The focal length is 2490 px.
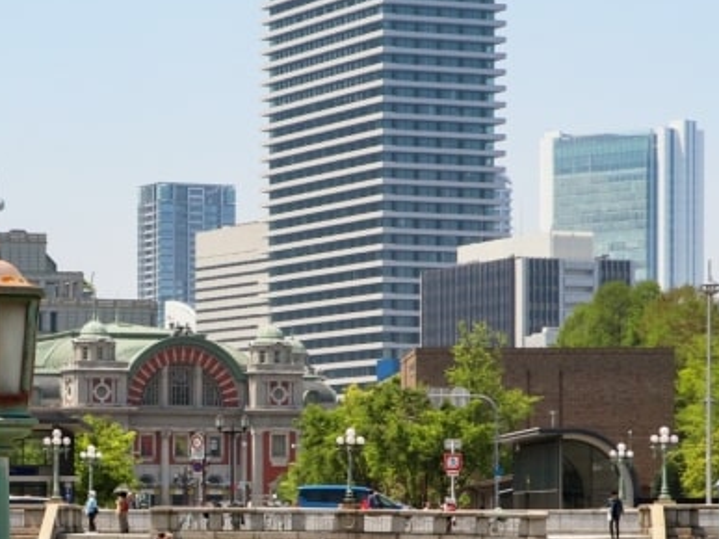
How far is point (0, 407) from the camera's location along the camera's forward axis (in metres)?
13.2

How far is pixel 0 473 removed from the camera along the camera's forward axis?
42.3 ft

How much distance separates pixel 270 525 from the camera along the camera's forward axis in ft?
258

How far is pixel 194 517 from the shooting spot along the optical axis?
257 ft
